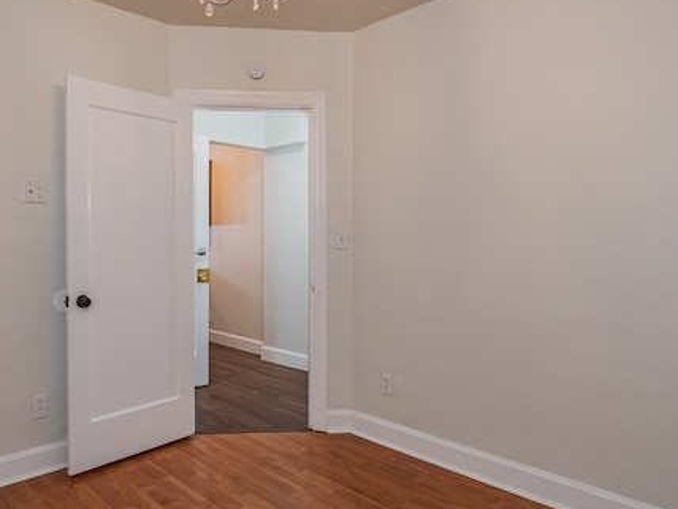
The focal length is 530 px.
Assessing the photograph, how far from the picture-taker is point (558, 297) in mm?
2603

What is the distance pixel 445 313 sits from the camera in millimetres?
3015

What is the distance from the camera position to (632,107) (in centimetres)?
235

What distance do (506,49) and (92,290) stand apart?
8.10 feet

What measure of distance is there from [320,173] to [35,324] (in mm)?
1860

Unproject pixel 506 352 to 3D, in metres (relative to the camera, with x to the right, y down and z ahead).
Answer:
(0.83, 0.49, 2.78)

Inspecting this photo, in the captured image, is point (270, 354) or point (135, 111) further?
point (270, 354)

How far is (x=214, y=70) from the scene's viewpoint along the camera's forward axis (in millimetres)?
3250

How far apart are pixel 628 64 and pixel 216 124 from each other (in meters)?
3.66

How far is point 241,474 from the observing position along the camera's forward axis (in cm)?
279

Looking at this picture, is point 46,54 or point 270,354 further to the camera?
point 270,354

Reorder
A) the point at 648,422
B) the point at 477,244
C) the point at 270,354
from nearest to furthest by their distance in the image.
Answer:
1. the point at 648,422
2. the point at 477,244
3. the point at 270,354

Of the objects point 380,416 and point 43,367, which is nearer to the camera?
point 43,367

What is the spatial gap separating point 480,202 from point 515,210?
19cm

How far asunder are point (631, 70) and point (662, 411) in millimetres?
1419

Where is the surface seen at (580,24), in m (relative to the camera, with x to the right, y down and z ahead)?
(1.08, -1.04, 2.47)

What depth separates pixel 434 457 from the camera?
3.05 metres

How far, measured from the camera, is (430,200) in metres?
3.06

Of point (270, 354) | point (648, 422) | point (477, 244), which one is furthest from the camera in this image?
point (270, 354)

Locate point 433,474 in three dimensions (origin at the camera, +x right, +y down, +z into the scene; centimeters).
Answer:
(48, 115, 290)

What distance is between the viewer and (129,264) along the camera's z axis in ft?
9.52

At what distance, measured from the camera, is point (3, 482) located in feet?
8.42

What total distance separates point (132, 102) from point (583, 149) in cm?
232
